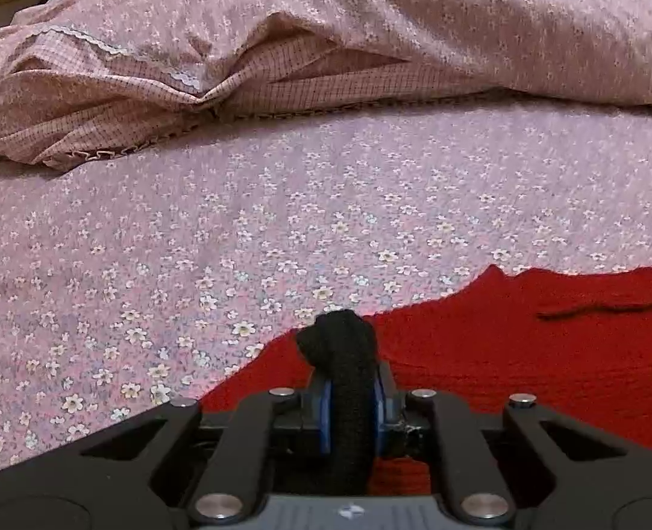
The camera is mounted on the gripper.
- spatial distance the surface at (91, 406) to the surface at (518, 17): 20.4 in
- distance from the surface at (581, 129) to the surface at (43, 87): 23.4 in
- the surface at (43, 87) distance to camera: 15.6 in
